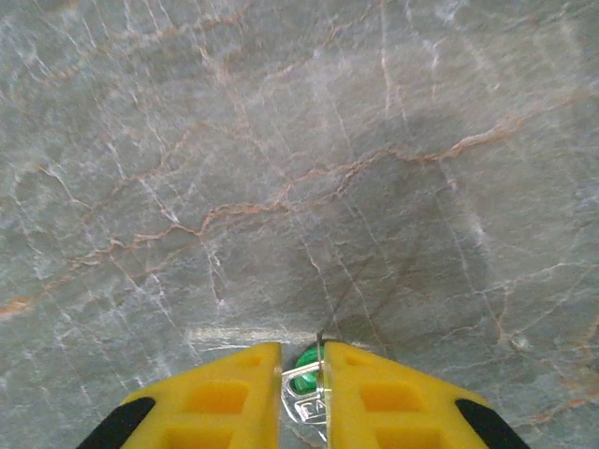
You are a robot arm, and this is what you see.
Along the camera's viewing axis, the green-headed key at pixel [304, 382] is 114 millimetres out.
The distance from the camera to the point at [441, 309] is 100 millimetres.
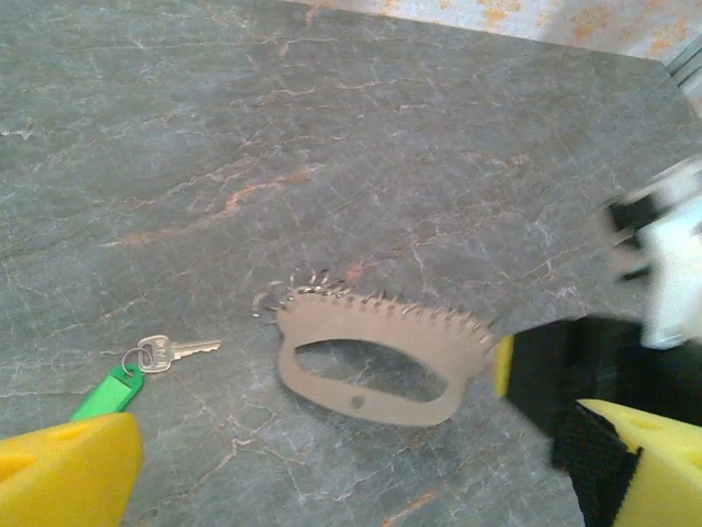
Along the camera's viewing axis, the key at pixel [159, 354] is 282 millimetres out.
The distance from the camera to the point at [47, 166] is 321 millimetres.
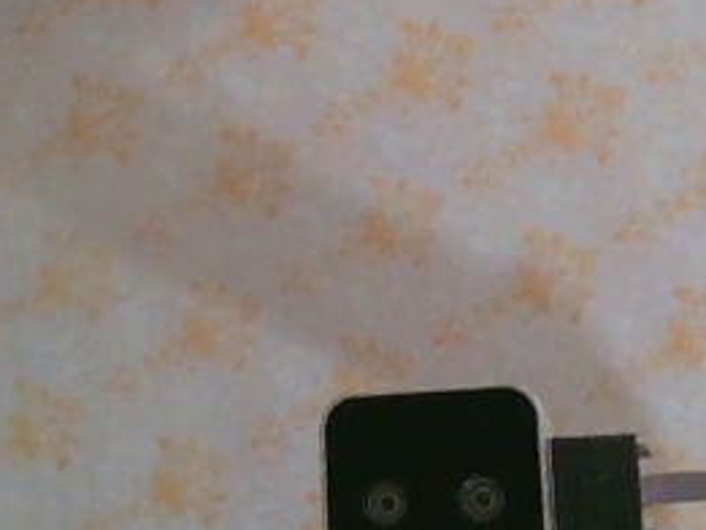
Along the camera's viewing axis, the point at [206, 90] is 638 millimetres out.
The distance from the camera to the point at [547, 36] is 616 millimetres.
